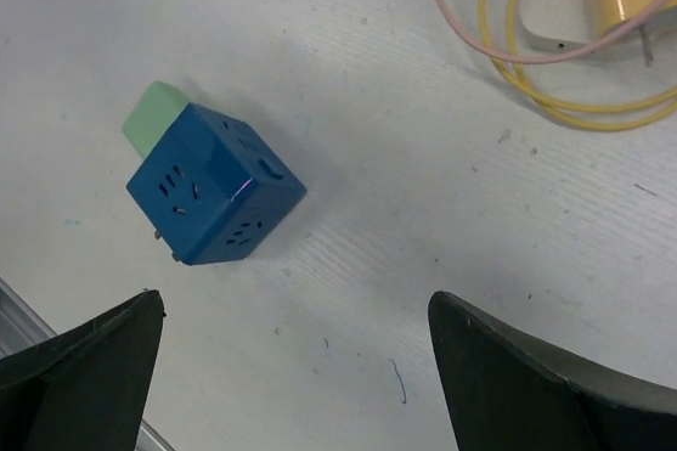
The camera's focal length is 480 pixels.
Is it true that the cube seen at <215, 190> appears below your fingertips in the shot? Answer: No.
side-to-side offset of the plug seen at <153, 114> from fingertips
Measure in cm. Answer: Left by 8.2 centimetres.
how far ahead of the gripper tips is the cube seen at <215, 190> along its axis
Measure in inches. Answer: 3.3 inches.
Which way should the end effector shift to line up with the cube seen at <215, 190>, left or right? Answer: Left.
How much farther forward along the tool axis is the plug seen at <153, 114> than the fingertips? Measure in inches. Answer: 5.9 inches.
